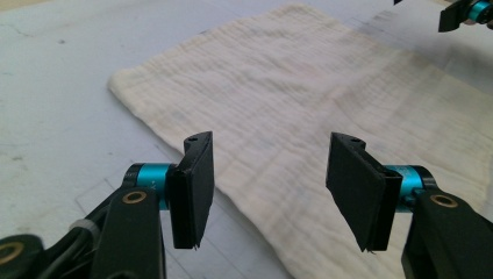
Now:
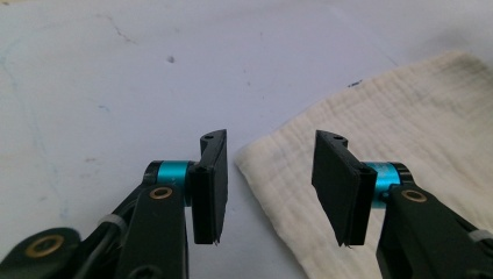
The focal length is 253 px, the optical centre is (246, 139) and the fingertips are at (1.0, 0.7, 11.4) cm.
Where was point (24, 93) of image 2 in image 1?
out of view
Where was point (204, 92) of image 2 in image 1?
[88, 56]
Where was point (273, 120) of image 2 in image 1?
[138, 61]
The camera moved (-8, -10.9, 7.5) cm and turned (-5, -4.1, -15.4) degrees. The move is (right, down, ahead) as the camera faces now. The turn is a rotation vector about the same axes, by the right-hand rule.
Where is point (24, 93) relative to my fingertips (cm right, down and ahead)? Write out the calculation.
In image 1: out of view, so can't triangulate
Depth ≈ 14.6 cm
Right of the camera = (x − centre x) × depth / focal length = (24 − 246) × 14.6 / 253 = -12.8 cm
Down from the camera = (y − centre y) × depth / focal length = (93 − 139) × 14.6 / 253 = -2.7 cm
From the fingertips = (right, down, depth) − fingertips = (-12.8, -2.7, 14.6) − (1.0, 0.7, 11.4) = (-13.8, -3.4, 3.2) cm
Would closing now pinch that exact spot? no
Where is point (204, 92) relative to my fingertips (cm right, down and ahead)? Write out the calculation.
In image 1: (88, 56)
Lens distortion: small
Corrected for the turn = (88, 56) rotated by (5, 4.1, 15.4) degrees = (137, -3)
Shift in y = -3 − 92 = -95 px
Pixels from centre = -3 − 139 = -142 px
Depth = (focal length × move down − pixels from centre × move ahead) / shift = (253 × (-10.9) − (-142) × 7.5) / (-95) = (-2757.7 − (-1065)) / (-95) = -1692.7 / (-95) = 17.8 cm
Right of the camera = (x − centre x) × depth / focal length = (204 − 246) × 17.8 / 253 = -3.0 cm
Down from the camera = (y − centre y) × depth / focal length = (92 − 139) × 17.8 / 253 = -3.3 cm
From the fingertips = (right, down, depth) − fingertips = (-3.0, -3.3, 17.8) − (1.0, 0.7, 11.4) = (-4.0, -4.0, 6.4) cm
Would closing now pinch that exact spot? no
